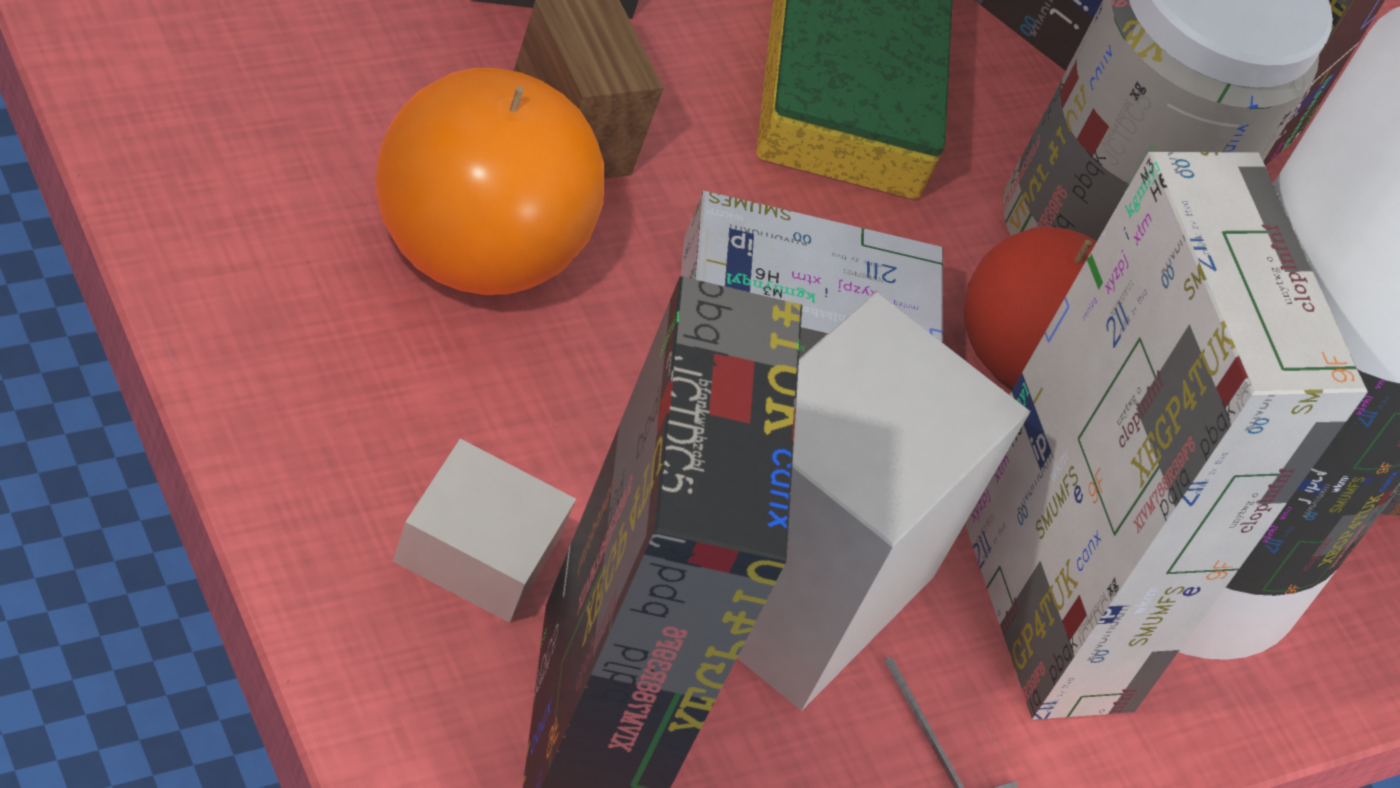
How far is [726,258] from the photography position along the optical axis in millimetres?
1000

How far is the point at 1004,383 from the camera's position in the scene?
103.7cm

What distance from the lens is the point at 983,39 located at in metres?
1.150

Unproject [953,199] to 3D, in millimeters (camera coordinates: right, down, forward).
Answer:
(97, -74, 1089)

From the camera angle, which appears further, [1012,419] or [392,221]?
[392,221]

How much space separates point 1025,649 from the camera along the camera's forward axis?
3.113ft

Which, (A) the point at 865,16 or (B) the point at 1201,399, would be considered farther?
(A) the point at 865,16

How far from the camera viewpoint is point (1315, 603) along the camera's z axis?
1012mm

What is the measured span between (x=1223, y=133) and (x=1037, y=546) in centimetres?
16.8

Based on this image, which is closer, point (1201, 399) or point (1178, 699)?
point (1201, 399)

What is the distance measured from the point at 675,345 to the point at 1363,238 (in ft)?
0.693

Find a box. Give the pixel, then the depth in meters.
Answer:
[873,489], 0.863 meters

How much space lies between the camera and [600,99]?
100.7 centimetres

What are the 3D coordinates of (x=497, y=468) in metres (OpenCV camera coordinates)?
(-0.065, 0.024, 0.923)

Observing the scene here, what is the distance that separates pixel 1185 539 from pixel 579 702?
199mm

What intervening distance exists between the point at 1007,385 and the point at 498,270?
0.200 m

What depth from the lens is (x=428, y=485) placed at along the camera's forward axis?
0.939 metres

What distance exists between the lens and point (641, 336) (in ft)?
3.294
